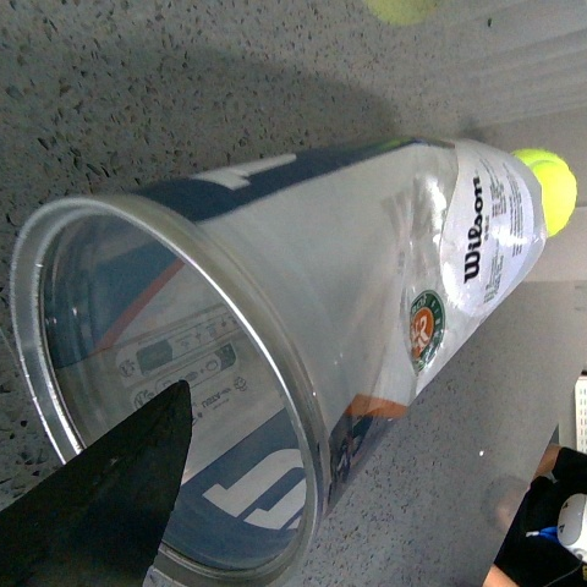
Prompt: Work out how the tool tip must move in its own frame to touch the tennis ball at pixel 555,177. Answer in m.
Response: 0.136 meters to the right, 0.022 meters down and 0.246 meters forward

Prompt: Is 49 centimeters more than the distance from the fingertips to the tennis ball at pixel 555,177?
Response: Yes

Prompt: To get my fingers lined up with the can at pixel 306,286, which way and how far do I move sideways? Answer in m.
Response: 0.015 meters to the left

